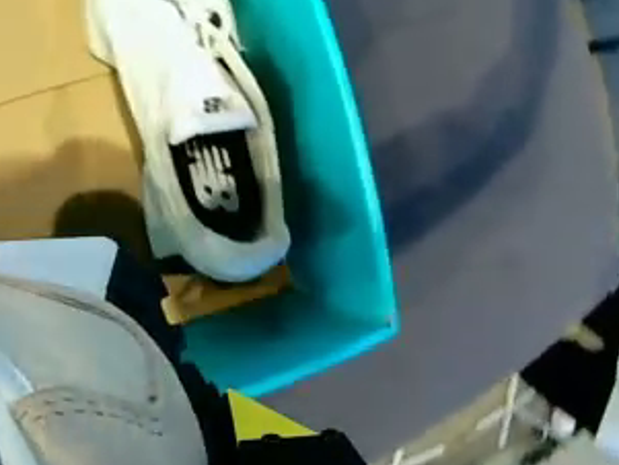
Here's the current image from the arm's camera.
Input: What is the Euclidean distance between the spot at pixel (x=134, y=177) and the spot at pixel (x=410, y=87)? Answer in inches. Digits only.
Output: 11.3
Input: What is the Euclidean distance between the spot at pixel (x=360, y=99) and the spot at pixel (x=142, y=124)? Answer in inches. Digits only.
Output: 9.1
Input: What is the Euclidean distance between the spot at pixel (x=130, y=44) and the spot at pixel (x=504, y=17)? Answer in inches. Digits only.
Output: 19.7
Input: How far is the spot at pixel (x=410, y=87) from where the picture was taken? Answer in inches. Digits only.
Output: 16.8
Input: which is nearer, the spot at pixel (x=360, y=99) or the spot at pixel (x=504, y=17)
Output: spot at pixel (x=360, y=99)
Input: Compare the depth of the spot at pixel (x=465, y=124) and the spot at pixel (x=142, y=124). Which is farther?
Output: spot at pixel (x=465, y=124)
